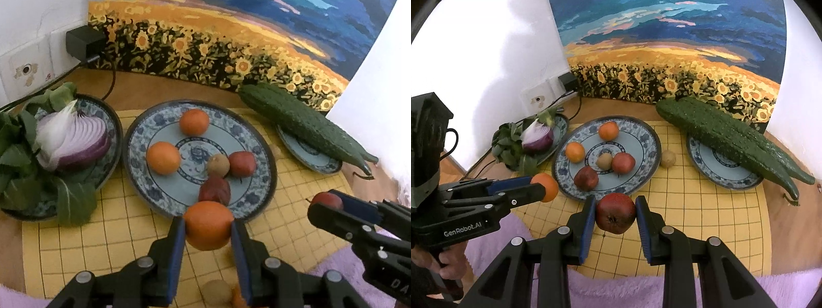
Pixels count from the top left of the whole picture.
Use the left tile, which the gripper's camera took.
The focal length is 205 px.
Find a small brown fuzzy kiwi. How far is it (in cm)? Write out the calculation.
Pixel: (217, 163)
Endpoints: (206, 165), (229, 165)
Apparent span = 229 - 206 = 23 px
Real span ≈ 2.4 cm
Depth = focal length * real span / apparent span = 205 * 2.4 / 23 = 21.4 cm
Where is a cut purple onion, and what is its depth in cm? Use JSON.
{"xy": [75, 144], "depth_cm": 14.7}
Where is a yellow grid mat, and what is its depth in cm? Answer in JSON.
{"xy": [81, 243], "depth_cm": 15.2}
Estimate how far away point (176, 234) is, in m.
0.102
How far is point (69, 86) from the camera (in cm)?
18.9
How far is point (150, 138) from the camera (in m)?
0.231
